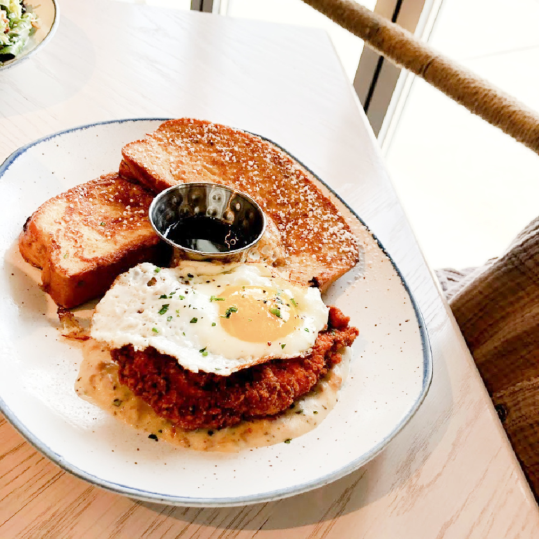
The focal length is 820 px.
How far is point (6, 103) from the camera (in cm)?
53.2
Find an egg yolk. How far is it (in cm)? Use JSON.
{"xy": [257, 313], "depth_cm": 40.7}
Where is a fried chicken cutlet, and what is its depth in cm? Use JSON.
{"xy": [232, 389], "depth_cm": 38.5}
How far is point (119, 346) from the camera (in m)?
0.388
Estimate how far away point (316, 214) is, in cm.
50.6
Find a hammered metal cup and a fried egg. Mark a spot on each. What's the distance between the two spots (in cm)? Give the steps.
Hammered metal cup: at (209, 207), depth ≈ 47.6 cm
Fried egg: at (210, 314), depth ≈ 40.7 cm
Offset in the image plane ≈ 5.8 cm
Depth offset = 47.6 - 40.7 = 6.9 cm
Total distance = √(offset in the image plane² + depth offset²) = √(5.8² + 6.9²) = 9.0 cm
